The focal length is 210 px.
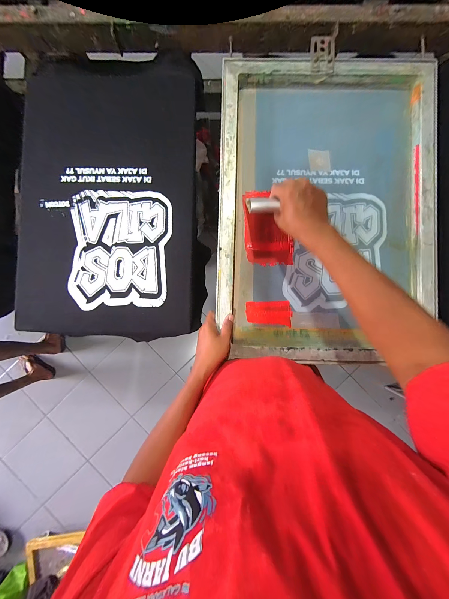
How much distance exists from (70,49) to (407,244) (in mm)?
901

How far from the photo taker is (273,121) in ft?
1.575

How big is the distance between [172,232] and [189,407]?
0.366 m

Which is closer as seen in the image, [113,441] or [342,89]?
[342,89]

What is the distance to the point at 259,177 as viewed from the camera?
483 mm

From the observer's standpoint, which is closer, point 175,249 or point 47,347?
point 175,249

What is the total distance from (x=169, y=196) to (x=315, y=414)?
0.497m

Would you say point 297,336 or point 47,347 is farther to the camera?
point 47,347

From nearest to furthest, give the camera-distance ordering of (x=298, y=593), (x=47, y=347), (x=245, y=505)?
(x=298, y=593)
(x=245, y=505)
(x=47, y=347)

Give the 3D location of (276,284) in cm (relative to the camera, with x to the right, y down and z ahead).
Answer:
(11.8, -3.3, 47.4)

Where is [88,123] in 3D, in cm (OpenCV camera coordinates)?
(-33.9, -43.8, 52.4)

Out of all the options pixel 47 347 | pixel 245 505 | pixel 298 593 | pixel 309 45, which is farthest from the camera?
pixel 47 347

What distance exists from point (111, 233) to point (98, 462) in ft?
5.132

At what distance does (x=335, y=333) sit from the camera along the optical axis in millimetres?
468

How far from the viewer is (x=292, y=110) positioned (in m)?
0.480

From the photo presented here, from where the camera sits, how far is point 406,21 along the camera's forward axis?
17.76 inches

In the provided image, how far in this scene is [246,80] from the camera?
470 mm

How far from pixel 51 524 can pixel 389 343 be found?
2.158 meters

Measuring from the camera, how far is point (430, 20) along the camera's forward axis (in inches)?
17.76

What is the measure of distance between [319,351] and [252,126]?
0.526 metres

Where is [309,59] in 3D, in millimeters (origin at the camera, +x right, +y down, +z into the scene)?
(185, -519, 455)

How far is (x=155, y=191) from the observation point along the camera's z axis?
0.487m

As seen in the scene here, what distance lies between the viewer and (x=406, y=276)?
470 mm
